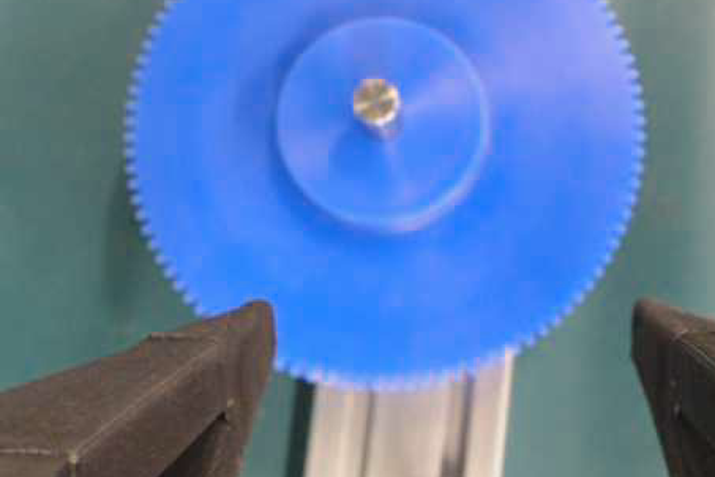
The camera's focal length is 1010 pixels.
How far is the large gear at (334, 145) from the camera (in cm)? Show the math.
Real size ~ 14.8 cm
Opposite edges: (128, 145), (643, 145)
Size in pixels = 643 - 128 = 515 px
Depth = focal length * real size / size in pixels = 1010 * 14.8 / 515 = 29.0 cm
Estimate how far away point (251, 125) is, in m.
0.286
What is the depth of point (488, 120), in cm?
28.5
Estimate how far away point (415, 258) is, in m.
0.283
